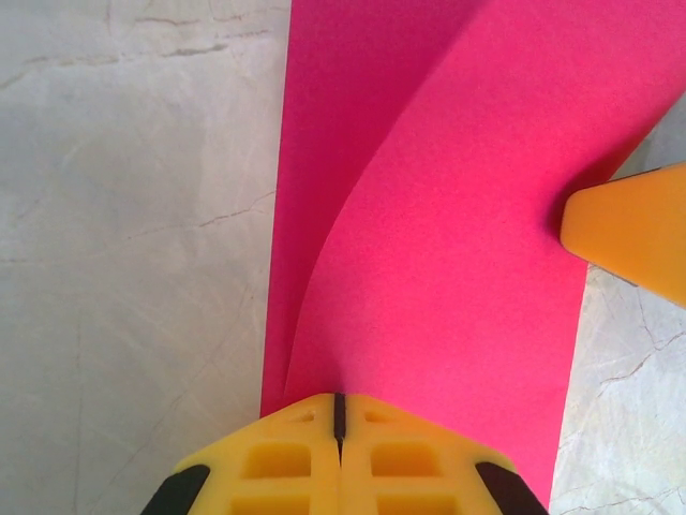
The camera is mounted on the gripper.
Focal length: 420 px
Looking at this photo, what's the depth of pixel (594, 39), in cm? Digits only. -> 10.6
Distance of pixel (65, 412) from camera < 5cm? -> No.
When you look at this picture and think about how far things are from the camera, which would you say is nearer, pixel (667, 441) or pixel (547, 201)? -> pixel (547, 201)
